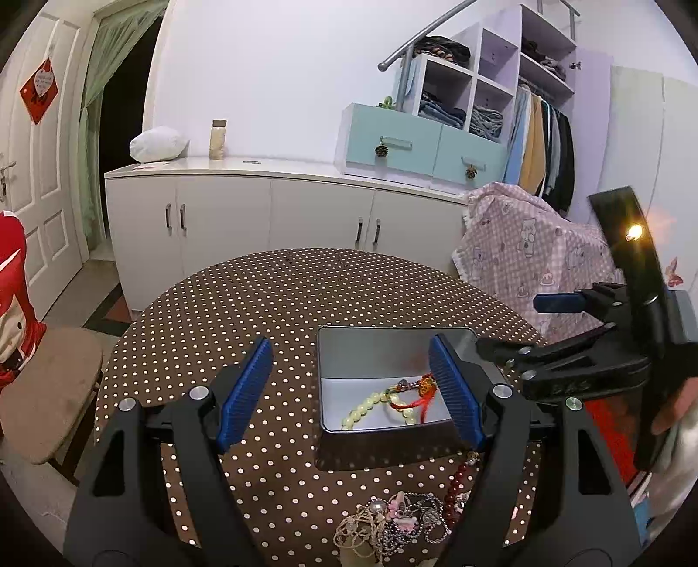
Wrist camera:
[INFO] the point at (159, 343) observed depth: 22.1 cm
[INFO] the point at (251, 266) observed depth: 39.8 cm
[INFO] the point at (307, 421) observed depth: 19.2 cm
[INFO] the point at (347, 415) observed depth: 20.4 cm
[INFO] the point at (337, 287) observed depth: 38.7 cm
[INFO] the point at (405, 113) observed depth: 90.9 cm
